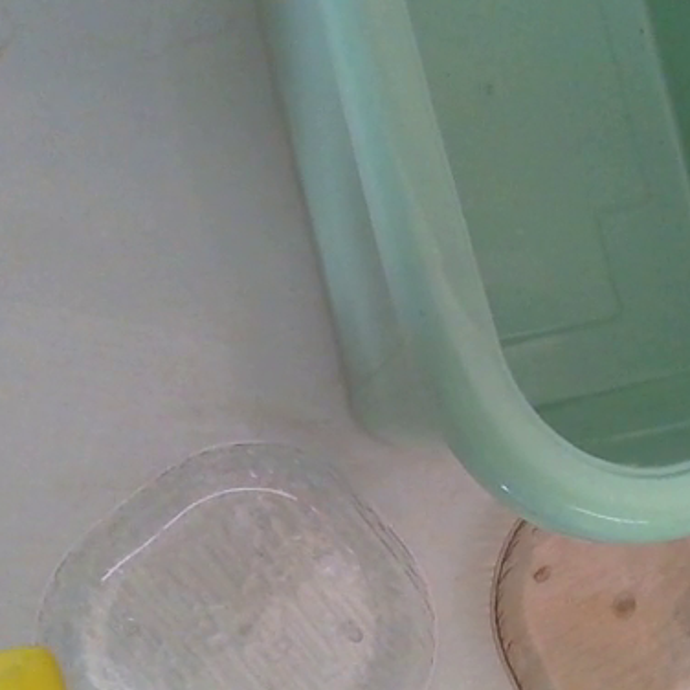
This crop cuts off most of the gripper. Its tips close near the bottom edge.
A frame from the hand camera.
How far to the left or right of where the gripper is pointing is the smooth mint plastic bin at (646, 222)? Answer in a sentence.
The left/right gap between the gripper fingers and the smooth mint plastic bin measures 12.4 cm right.
How much more forward travel do the fingers need to be level with the smooth mint plastic bin? Answer in a sentence.
Along the gripper's pointing direction, the smooth mint plastic bin lies ahead of the fingertips by 30.0 cm.
